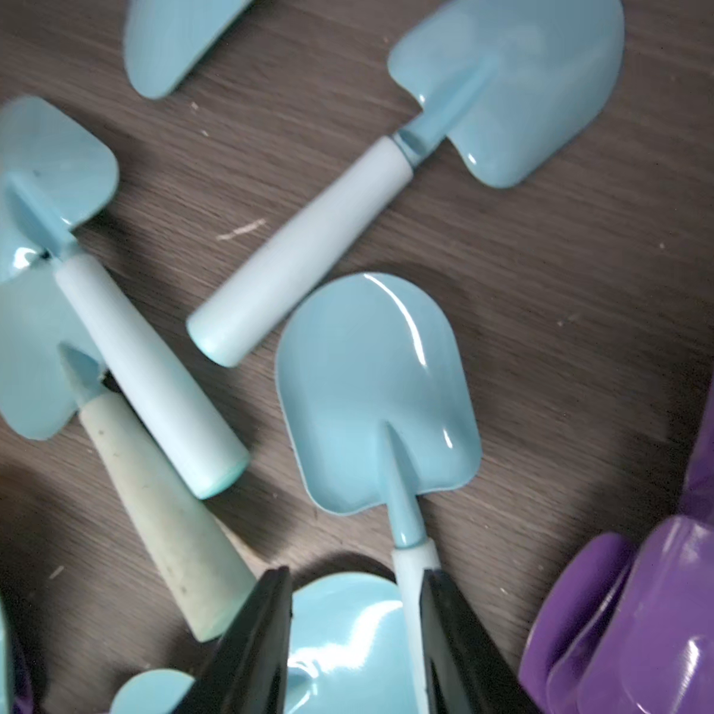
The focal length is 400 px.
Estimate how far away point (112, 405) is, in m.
0.17
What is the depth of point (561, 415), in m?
0.16
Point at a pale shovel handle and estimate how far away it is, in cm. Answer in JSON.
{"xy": [207, 576], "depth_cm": 14.4}
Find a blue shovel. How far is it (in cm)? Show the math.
Pixel: (369, 368)
Edges: (326, 510), (477, 469)
Size in pixels = √((477 - 326)² + (510 - 469)²) = 156 px
Actual size ≈ 6.2 cm
Depth = focal length · actual size / size in pixels = 400 · 6.2 / 156 = 15.9 cm
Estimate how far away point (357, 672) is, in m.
0.16
